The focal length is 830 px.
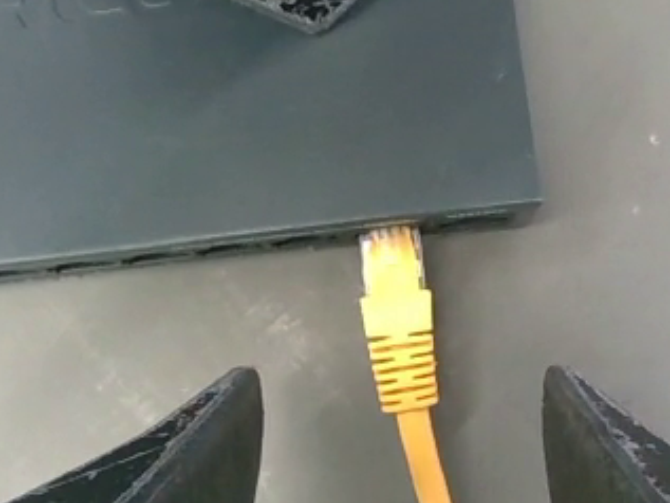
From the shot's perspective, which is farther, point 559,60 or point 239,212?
point 559,60

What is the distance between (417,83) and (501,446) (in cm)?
7.4

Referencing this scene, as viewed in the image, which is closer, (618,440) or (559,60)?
(618,440)

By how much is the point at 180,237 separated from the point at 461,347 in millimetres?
60

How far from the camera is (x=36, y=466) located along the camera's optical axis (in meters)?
0.175

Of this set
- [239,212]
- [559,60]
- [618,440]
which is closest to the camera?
[618,440]

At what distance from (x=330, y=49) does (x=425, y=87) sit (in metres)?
0.019

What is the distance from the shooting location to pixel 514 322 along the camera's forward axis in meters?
0.168

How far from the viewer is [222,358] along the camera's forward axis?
0.571 feet

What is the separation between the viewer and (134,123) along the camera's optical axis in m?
0.157

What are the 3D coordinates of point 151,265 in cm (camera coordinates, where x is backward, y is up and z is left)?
(-17.9, -0.3, 3.8)

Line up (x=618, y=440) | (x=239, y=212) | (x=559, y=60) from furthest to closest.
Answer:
(x=559, y=60), (x=239, y=212), (x=618, y=440)

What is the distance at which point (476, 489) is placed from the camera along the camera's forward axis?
163 mm

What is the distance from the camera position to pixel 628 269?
167mm

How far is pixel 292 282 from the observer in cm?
17.5

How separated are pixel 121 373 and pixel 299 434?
3.9 centimetres

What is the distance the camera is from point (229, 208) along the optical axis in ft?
0.502

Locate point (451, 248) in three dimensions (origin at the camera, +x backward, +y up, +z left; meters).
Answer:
(-0.172, 0.001, -0.025)

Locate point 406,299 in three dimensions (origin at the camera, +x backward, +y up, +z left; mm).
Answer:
(-154, -9, -14)

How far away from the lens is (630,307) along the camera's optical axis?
16.5 centimetres

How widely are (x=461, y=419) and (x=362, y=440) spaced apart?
0.068 ft

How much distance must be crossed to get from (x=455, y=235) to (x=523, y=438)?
4.4 centimetres
